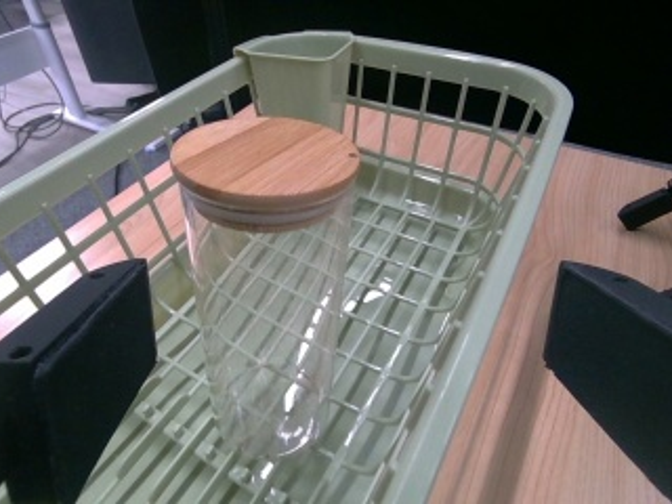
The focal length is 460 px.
Q: Locate the round wooden lid and estimate the distance from the camera (mm). If it isn't there, say "NOT_FOUND".
A: column 267, row 160, 155mm
